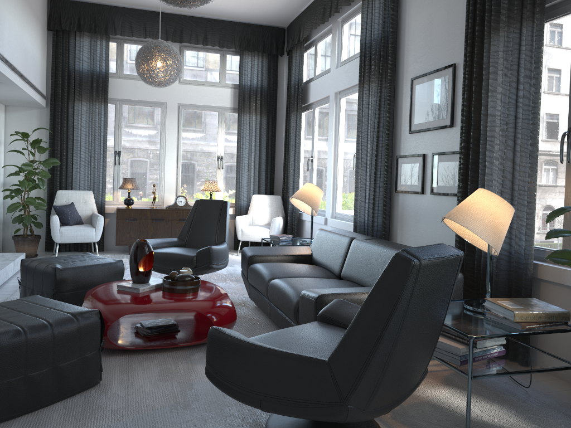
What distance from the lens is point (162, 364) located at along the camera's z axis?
2.68 metres

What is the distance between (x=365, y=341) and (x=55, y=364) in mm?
1434

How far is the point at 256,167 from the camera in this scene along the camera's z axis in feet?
23.8

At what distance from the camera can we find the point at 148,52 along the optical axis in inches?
206

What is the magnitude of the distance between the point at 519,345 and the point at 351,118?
3425 mm

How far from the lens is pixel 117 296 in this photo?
297 cm

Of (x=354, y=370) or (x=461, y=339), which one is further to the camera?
(x=461, y=339)

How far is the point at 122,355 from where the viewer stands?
2.81 meters

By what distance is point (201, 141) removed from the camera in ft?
23.4

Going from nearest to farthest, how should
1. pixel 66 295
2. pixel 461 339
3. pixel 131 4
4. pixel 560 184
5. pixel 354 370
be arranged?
1. pixel 354 370
2. pixel 461 339
3. pixel 560 184
4. pixel 66 295
5. pixel 131 4

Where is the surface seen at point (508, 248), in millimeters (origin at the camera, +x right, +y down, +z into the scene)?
(1309, 318, 2904)

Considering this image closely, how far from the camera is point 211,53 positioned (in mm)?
7148

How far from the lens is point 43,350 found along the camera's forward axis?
2.14 metres

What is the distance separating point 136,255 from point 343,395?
6.32ft

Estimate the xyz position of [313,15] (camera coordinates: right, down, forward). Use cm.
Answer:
(34, -221, 610)

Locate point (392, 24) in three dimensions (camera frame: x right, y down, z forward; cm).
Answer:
(95, -151, 438)

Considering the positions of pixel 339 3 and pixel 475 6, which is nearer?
pixel 475 6

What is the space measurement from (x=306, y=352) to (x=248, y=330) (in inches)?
57.9

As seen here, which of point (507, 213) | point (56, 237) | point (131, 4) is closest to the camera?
point (507, 213)

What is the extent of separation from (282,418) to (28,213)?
521 cm

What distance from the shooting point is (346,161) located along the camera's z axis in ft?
18.3

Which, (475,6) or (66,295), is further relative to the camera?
(66,295)

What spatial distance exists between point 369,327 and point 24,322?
152 centimetres
